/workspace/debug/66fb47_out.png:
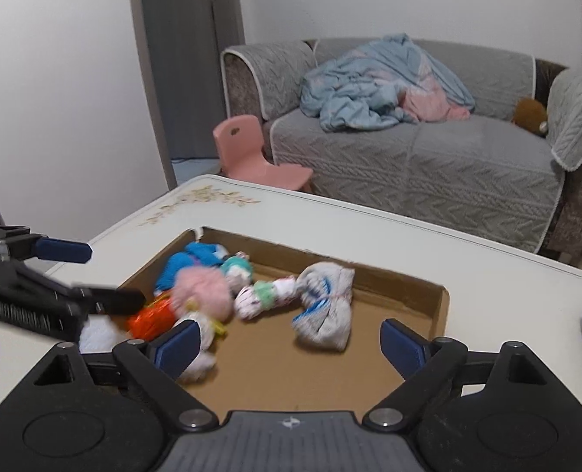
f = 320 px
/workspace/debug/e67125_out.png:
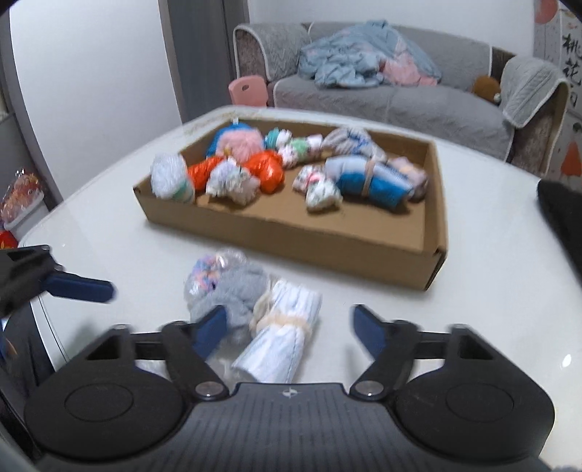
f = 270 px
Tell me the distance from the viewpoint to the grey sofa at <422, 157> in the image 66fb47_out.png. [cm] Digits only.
102.6
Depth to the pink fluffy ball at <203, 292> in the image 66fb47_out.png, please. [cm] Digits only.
30.9
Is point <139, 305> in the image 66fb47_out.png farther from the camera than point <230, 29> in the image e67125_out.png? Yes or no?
no
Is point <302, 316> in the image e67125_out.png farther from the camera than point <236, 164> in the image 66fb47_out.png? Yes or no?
no
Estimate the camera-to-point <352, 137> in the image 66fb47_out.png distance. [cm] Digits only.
114.3
